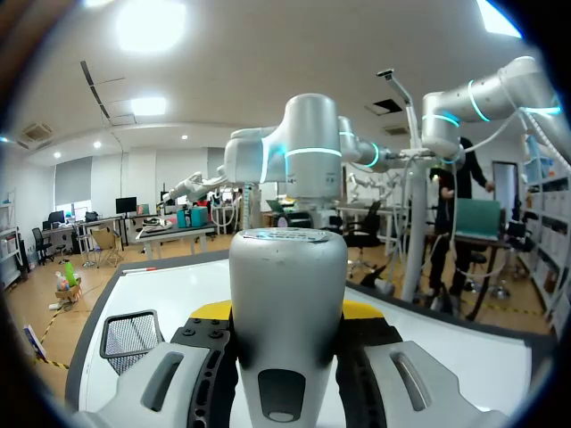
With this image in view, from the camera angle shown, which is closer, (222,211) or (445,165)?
(445,165)

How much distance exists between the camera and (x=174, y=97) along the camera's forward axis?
2.108 meters

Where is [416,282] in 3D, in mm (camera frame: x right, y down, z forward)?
(735, 359, 885)

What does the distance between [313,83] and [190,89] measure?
1841 millimetres

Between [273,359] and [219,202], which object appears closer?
[273,359]

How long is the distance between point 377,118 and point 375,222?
2414mm

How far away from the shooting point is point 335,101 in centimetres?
271.4

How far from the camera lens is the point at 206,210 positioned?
167.8 cm

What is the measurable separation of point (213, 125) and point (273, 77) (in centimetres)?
199.5

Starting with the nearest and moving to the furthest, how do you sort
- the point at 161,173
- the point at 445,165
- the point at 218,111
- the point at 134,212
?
1. the point at 445,165
2. the point at 218,111
3. the point at 134,212
4. the point at 161,173

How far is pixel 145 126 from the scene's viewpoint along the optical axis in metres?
2.595

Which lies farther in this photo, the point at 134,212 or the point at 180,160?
the point at 180,160

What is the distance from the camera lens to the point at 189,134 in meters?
3.555

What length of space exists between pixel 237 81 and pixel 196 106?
3.402 feet

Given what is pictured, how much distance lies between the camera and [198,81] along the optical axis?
1880 mm

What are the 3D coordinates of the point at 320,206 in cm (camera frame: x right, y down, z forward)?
(5.0, -2.4, 30.7)

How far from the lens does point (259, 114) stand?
328.5 cm

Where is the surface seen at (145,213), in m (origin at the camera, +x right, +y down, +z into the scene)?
(-3.599, -0.181, 3.710)

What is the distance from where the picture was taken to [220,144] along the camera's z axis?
4623 mm

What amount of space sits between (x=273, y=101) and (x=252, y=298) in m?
3.429

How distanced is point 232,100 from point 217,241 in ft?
9.793

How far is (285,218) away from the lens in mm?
295

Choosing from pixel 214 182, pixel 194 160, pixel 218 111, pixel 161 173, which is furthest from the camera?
pixel 194 160
